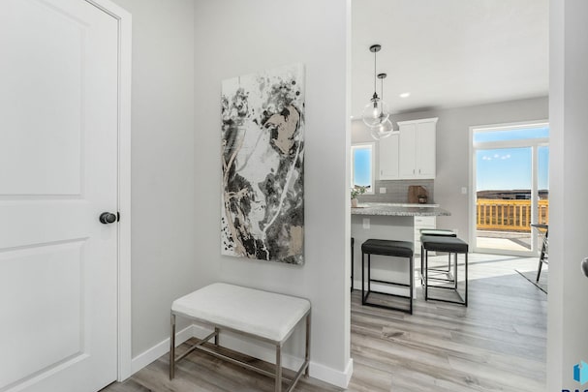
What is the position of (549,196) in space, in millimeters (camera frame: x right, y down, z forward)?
(935, 4, 936)

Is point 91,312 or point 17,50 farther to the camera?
point 91,312

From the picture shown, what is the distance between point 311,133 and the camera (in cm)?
156

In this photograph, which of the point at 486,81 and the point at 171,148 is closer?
the point at 171,148

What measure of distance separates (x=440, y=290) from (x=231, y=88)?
10.2 feet

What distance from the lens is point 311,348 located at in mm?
1567

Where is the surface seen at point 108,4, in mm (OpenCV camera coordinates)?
(-1014, -1051, 1416)

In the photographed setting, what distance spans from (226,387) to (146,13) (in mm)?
2317

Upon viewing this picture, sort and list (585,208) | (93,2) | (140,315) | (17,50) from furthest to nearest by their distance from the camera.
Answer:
(140,315), (93,2), (17,50), (585,208)

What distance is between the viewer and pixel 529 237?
4807 mm

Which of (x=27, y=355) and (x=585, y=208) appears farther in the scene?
(x=27, y=355)

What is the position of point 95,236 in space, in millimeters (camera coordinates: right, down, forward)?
(-1079, 221, 1394)

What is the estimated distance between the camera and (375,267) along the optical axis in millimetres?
2947

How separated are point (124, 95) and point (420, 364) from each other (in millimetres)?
2496

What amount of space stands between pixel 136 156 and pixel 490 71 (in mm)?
4461

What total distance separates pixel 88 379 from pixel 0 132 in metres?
1.29

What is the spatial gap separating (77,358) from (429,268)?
4067mm

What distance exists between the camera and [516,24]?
2.56m

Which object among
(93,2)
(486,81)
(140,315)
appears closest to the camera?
(93,2)

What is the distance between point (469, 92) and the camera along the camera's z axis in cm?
433

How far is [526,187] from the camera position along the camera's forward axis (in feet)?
15.8

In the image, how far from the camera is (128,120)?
59.7 inches

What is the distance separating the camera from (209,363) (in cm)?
168
